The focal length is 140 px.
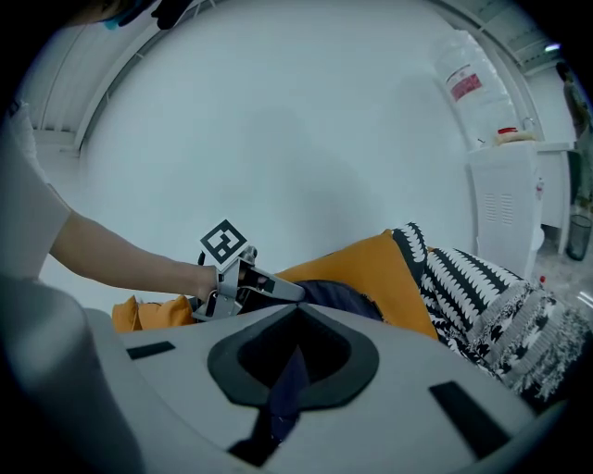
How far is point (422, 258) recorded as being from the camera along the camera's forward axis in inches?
14.74

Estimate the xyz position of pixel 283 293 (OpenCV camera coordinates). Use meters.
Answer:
(-0.023, 0.100, 0.221)

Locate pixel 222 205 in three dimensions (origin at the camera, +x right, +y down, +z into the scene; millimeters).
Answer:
(-288, -104, 498)

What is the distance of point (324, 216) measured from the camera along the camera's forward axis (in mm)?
478

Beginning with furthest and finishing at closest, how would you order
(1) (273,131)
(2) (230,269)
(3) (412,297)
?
1. (1) (273,131)
2. (3) (412,297)
3. (2) (230,269)

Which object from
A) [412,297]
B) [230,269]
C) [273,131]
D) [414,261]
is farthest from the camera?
[273,131]

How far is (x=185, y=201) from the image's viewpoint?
0.50 metres

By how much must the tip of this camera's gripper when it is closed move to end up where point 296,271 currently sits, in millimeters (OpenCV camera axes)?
(2, 66, 316)

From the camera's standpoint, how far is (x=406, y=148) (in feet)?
1.31

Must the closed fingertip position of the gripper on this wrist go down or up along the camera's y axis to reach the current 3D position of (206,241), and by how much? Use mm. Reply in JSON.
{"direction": "up", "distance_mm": 41}

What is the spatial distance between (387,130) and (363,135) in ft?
0.35

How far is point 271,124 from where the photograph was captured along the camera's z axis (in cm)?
42.7

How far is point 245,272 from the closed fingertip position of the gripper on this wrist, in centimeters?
12.1

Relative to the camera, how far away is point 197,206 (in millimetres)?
505

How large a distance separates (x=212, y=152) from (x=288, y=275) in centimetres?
54.7

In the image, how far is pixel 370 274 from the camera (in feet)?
1.06

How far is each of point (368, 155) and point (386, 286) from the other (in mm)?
422

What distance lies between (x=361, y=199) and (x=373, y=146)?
198 millimetres

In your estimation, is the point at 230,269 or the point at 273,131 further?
the point at 273,131

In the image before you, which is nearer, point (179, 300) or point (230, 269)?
point (230, 269)

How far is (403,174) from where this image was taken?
42.2 centimetres

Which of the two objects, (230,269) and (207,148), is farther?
(207,148)

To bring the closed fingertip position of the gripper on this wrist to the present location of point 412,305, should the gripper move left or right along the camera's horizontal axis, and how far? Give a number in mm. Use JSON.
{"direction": "right", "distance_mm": 273}

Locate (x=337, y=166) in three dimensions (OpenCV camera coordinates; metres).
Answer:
(0.136, -0.227, 0.439)

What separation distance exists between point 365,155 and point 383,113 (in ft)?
0.67

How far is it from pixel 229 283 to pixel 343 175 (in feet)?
1.49

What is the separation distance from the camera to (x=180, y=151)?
1.515 feet
